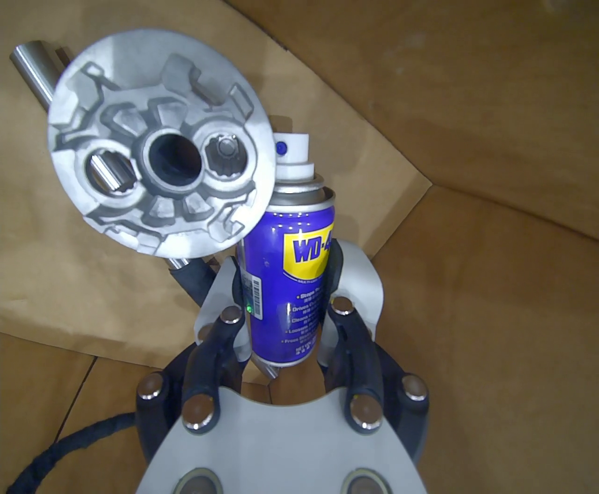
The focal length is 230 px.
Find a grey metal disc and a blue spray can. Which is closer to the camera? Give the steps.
Grey metal disc: pixel (159, 159), depth: about 6.5 cm
Blue spray can: pixel (281, 243), depth: about 9.2 cm
Depths: 6.5 < 9.2
Answer: grey metal disc
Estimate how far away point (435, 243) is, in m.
0.127
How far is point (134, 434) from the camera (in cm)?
13.5
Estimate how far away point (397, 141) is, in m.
0.117
